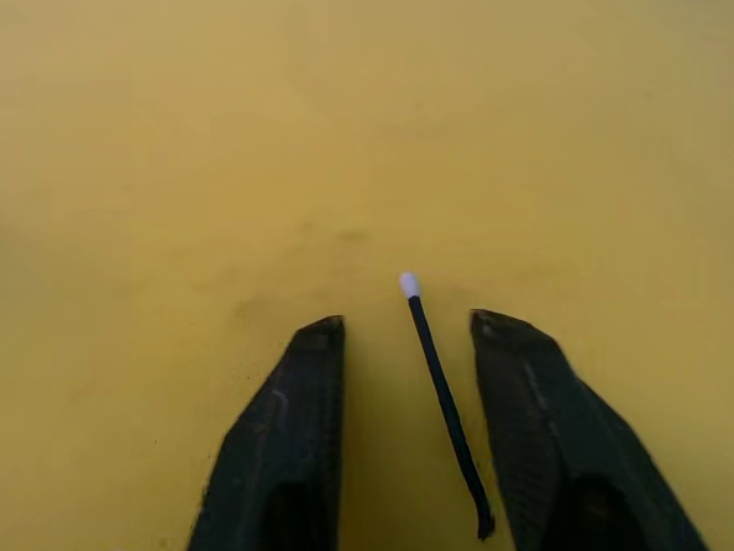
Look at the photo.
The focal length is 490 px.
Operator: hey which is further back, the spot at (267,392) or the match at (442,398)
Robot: The match at (442,398).
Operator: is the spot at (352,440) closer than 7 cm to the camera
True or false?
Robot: False.
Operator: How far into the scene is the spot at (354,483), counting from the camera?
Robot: Close to 8.6 cm.
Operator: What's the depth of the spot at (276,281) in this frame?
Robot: It's about 11.4 cm away.
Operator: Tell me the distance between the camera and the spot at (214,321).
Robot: It's roughly 10.3 cm from the lens.
